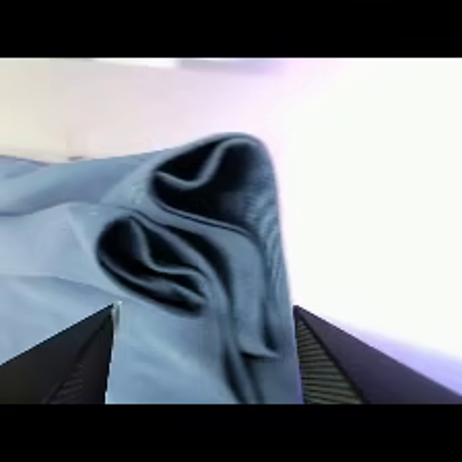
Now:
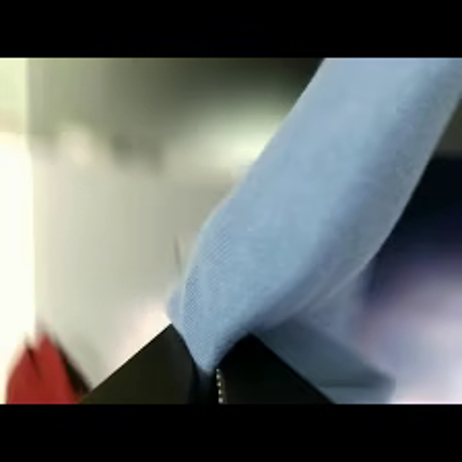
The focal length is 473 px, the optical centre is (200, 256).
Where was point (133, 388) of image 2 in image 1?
on the gripper
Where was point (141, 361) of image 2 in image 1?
on the gripper
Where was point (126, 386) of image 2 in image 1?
on the gripper
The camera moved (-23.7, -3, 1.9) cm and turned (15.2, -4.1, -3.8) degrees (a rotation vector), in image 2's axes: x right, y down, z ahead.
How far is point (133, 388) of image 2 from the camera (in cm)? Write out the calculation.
In image 1: it moves with the camera, so can't triangulate
Depth ≈ 12.9 cm
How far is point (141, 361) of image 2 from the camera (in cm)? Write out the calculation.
In image 1: it moves with the camera, so can't triangulate
Depth ≈ 14.2 cm
